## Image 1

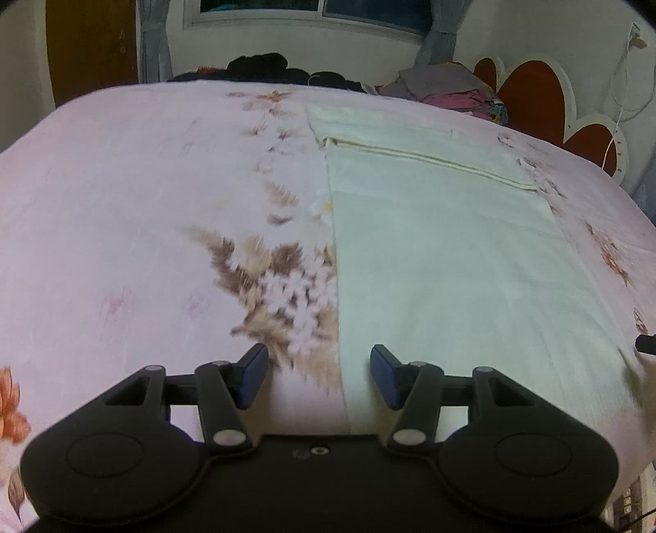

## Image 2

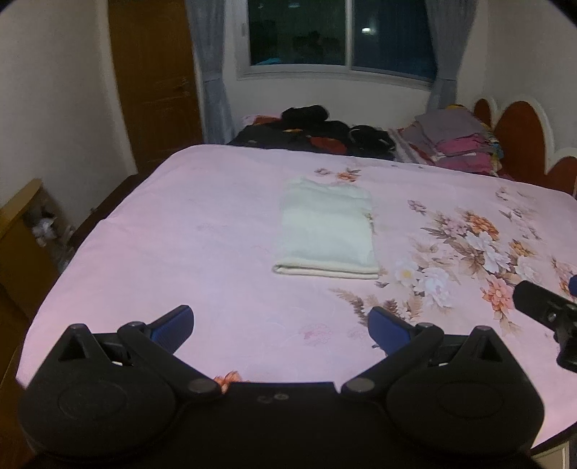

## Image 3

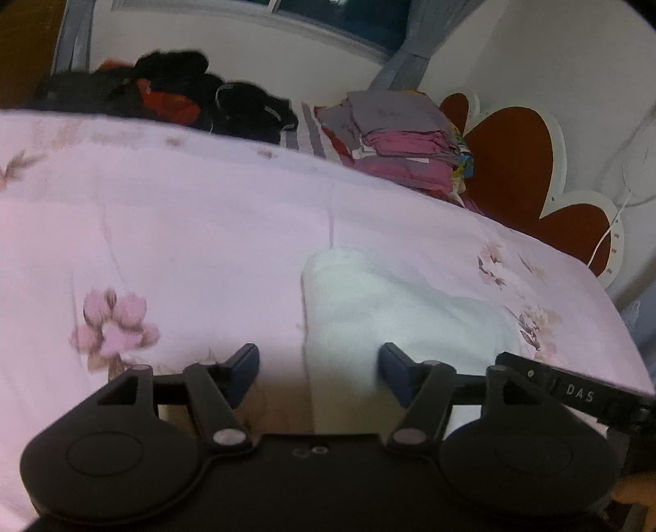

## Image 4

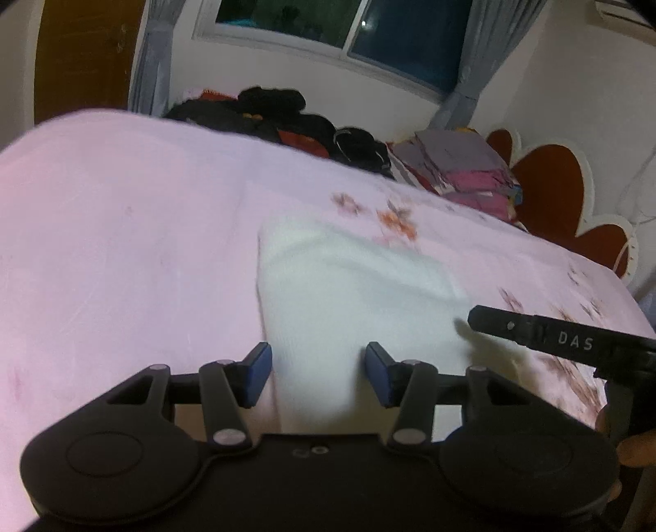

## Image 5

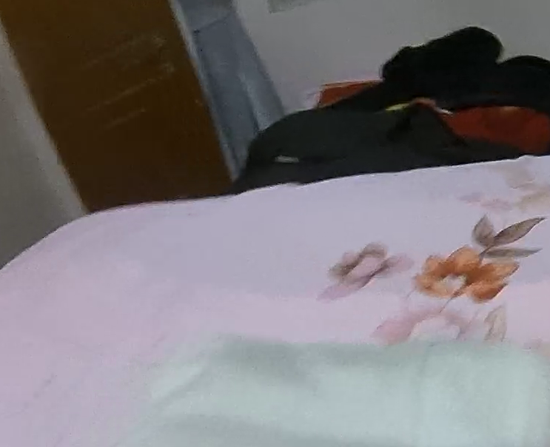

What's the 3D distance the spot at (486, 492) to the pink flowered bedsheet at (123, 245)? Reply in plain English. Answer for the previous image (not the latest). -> About 0.244 m.
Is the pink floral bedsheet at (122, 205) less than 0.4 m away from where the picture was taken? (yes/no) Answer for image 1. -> yes
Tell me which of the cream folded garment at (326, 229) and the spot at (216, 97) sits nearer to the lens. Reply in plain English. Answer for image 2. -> The cream folded garment at (326, 229) is the nearer one.
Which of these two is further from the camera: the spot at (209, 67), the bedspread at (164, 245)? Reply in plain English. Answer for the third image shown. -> The spot at (209, 67) lies farther out.
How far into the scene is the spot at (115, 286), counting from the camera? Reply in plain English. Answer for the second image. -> It's about 0.393 m away.
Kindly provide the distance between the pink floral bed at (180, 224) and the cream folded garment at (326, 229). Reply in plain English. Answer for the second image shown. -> I'd say 0.297 m.
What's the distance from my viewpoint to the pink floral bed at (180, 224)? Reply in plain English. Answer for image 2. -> That's 0.523 m.
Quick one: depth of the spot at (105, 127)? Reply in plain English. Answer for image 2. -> 1.729 m from the camera.
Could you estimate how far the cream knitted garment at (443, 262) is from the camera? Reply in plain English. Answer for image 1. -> About 0.251 m.
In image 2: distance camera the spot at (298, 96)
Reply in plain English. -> Estimated at 1.825 m.
